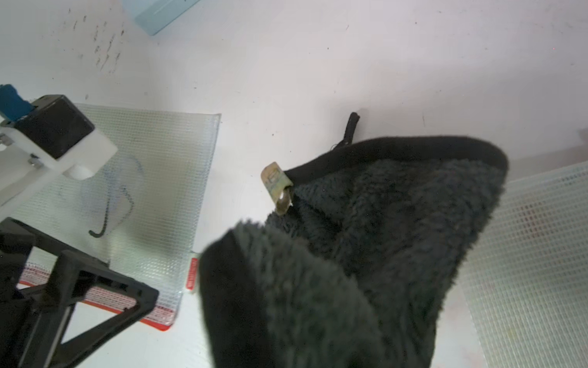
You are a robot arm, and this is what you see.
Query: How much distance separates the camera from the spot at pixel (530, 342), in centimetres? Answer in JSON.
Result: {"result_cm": 17.2}
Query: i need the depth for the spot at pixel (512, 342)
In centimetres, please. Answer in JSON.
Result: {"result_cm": 17.4}
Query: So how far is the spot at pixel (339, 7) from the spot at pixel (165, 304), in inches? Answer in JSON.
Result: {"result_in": 11.5}
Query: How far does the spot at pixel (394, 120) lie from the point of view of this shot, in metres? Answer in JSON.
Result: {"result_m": 0.210}
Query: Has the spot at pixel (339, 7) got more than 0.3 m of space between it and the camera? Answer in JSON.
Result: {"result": false}
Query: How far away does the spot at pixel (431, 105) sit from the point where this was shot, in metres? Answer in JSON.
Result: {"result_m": 0.205}
